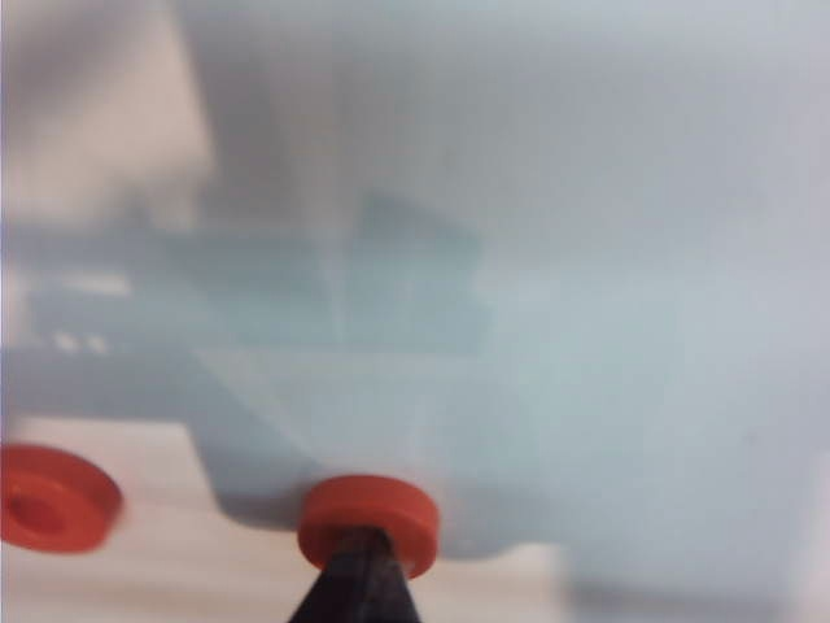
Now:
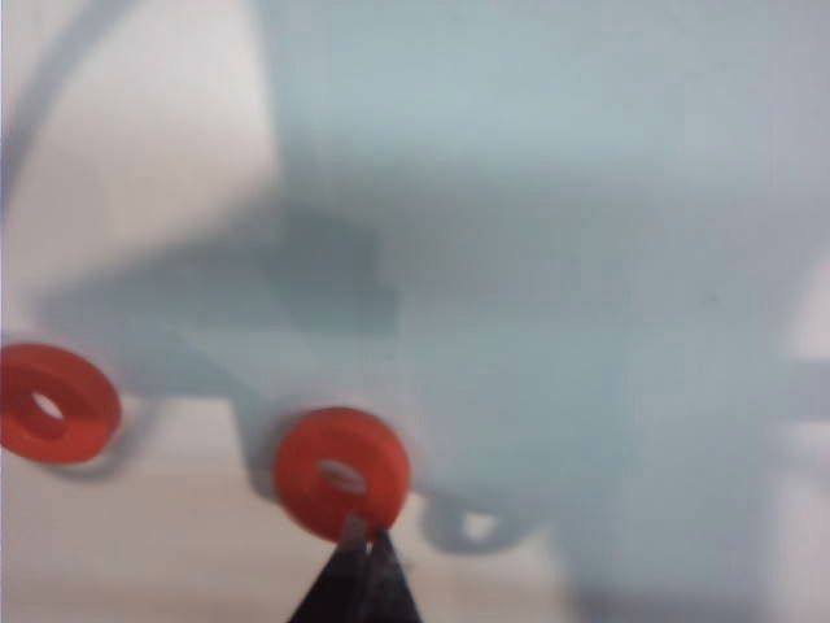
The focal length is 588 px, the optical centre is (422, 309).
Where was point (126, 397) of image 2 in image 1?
[120, 492]
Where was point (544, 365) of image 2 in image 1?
[564, 478]
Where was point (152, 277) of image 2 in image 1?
[148, 392]
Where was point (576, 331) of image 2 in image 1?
[602, 452]
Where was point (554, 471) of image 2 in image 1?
[564, 562]
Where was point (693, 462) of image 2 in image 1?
[704, 558]
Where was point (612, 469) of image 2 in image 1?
[623, 561]
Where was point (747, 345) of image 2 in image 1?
[776, 469]
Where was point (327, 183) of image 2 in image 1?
[346, 316]
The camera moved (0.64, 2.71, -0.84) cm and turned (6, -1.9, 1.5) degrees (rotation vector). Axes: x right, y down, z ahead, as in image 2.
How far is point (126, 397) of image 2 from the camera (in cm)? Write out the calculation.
Same point in image 1: (120, 492)
Lens distortion: small
Without the rotation = (120, 492) rotated by (-6, 1.9, -1.5) degrees = (139, 566)
Parallax in y = 566 - 397 = 169 px
Pixels from centre = 566 - 309 = 257 px
Depth = (focal length * move down - pixels from centre * move ahead) / parallax = (588 * 2.71 - 257 * (-0.84)) / 169 = (1593.48 - (-215.88)) / 169 = 1809.36 / 169 = 10.7 cm
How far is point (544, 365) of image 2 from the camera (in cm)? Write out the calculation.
Same point in image 1: (564, 478)
Lens distortion: small
Without the rotation = (564, 478) rotated by (-6, 1.9, -1.5) degrees = (596, 545)
Parallax in y = 545 - 365 = 180 px
Pixels from centre = 545 - 309 = 236 px
Depth = (focal length * move down - pixels from centre * move ahead) / parallax = (588 * 2.71 - 236 * (-0.84)) / 180 = (1593.48 - (-198.24)) / 180 = 1791.72 / 180 = 10.0 cm
